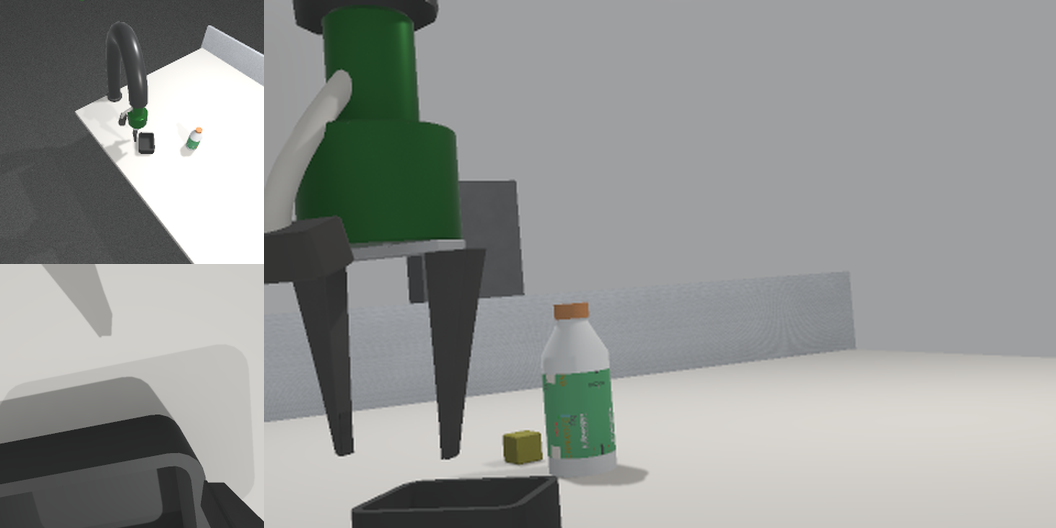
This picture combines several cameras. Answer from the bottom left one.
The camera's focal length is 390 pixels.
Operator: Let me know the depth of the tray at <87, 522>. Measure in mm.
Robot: 194 millimetres.
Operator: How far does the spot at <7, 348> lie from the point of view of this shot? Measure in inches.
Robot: 6.4 inches.
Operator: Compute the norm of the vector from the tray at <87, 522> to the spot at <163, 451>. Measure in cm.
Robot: 7.1 centimetres.
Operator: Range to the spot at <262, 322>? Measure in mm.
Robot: 174 millimetres.
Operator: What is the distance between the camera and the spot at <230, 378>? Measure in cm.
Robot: 18.0 centimetres.
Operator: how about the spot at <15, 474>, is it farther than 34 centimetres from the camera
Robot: No.
